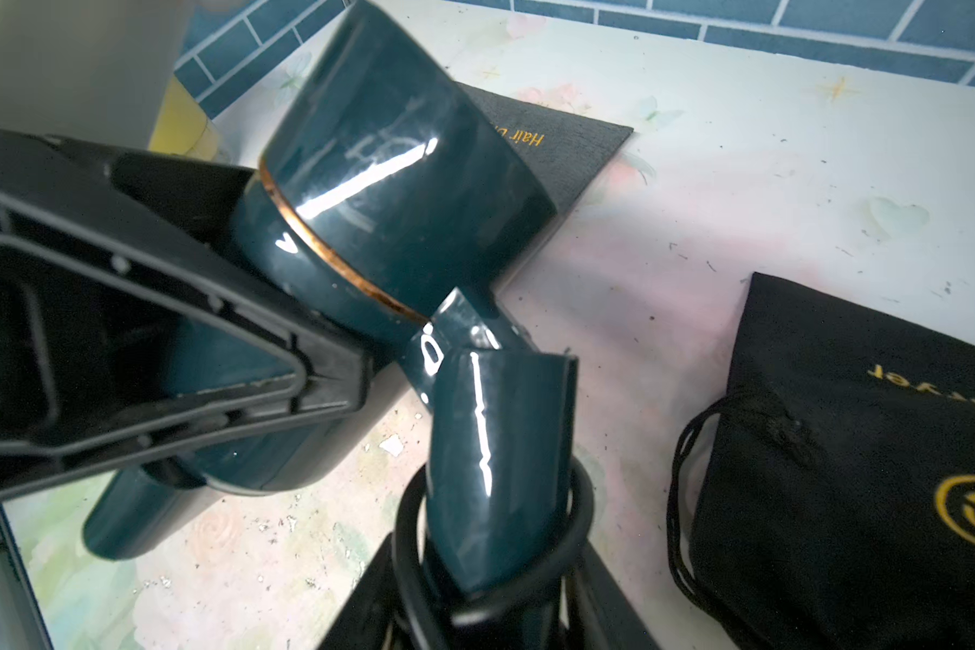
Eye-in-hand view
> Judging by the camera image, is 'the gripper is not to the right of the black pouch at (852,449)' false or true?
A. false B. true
B
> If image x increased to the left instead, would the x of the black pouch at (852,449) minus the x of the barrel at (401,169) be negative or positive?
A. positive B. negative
B
